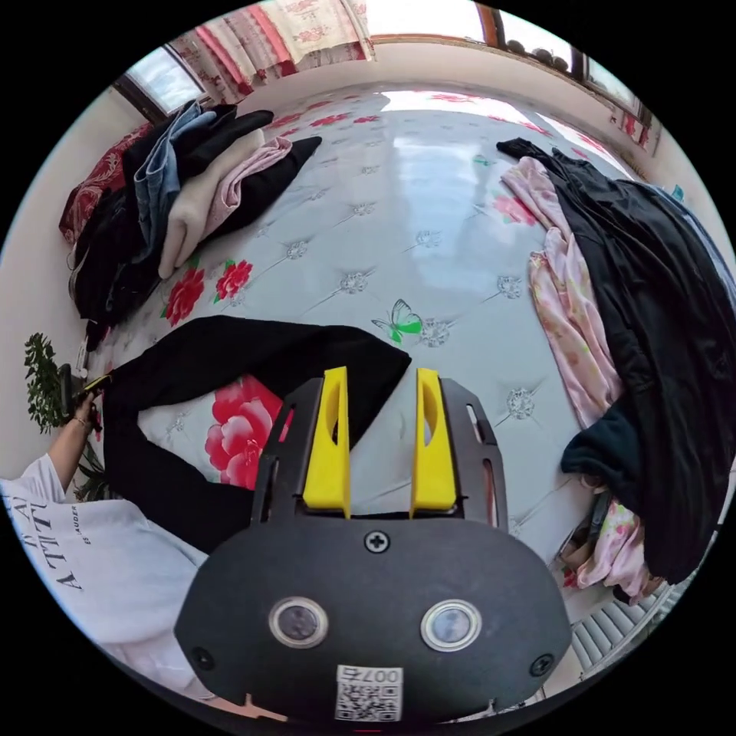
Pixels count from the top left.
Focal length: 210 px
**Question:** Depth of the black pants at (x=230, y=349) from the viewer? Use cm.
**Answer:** about 26.7cm

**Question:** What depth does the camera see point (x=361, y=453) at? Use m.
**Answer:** about 0.213m

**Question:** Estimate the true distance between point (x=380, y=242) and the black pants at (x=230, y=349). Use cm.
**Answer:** about 25.7cm

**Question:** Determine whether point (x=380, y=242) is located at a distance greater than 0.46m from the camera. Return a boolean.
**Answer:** false

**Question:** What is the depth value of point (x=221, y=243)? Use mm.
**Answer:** about 340mm

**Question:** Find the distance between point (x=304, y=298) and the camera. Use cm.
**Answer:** about 26.4cm

